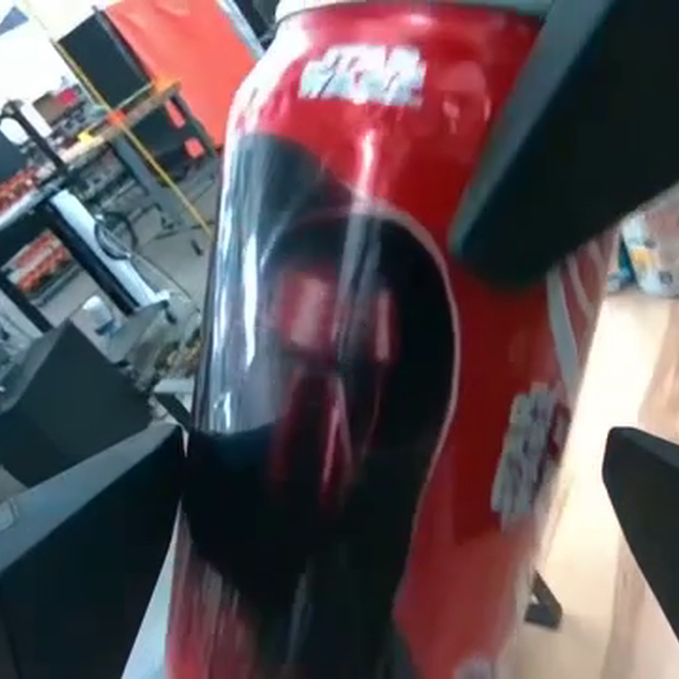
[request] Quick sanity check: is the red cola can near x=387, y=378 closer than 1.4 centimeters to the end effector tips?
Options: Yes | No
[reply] No
